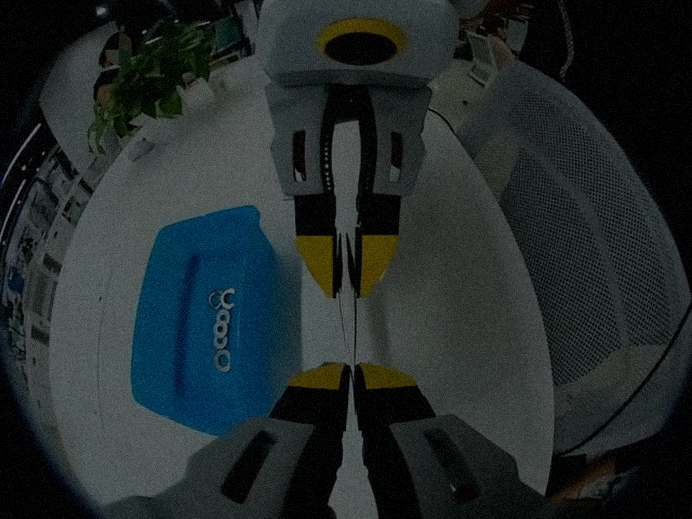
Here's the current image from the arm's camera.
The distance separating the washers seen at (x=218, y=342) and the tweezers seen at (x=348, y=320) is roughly 4.5 inches.
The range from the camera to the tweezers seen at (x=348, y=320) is 6.7 inches.
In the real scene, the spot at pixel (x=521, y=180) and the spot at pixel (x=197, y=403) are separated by 16.8 inches, point to point.
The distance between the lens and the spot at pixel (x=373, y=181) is 4.5 inches.
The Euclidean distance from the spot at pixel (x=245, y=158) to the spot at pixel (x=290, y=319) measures 9.7 inches.
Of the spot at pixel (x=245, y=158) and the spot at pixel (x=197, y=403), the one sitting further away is the spot at pixel (x=245, y=158).
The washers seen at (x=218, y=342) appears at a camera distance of 6.5 inches.
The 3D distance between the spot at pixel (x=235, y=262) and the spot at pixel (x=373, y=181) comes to 6.1 inches.
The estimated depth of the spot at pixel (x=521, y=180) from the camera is 8.6 inches.
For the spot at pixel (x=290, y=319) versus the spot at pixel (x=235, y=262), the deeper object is the spot at pixel (x=235, y=262).
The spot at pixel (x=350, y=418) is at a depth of 5.3 inches.
